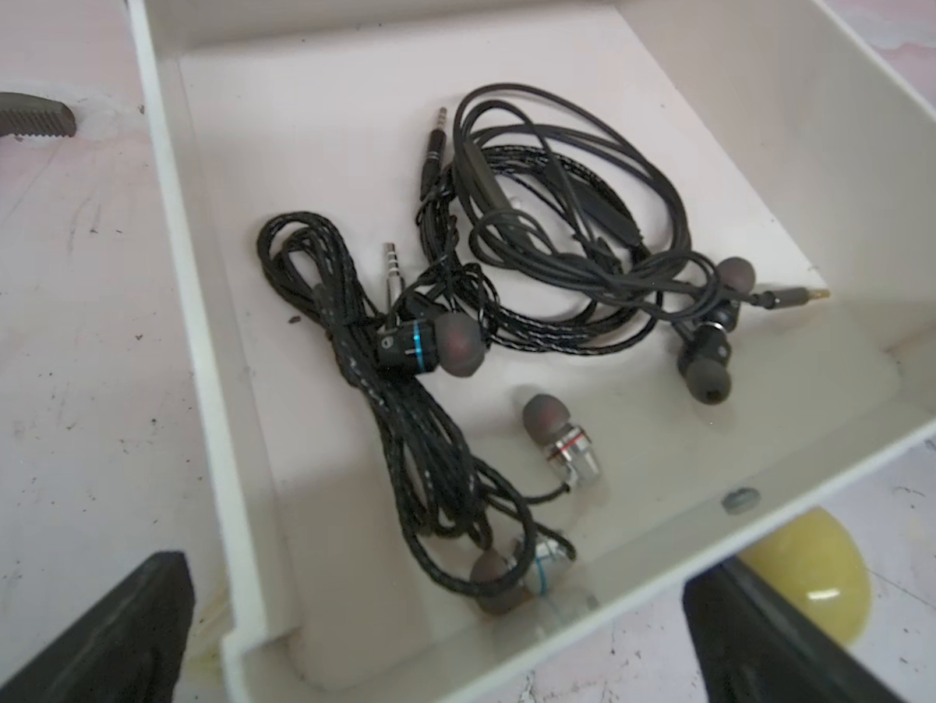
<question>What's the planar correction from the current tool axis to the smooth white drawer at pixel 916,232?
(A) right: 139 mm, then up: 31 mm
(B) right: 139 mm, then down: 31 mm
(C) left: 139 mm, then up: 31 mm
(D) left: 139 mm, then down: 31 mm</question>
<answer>A</answer>
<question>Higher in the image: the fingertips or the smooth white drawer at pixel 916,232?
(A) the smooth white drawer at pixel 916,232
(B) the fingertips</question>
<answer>A</answer>
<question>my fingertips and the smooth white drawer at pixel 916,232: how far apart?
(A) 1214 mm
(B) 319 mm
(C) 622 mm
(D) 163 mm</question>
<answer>D</answer>
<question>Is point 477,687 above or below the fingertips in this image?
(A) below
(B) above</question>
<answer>A</answer>
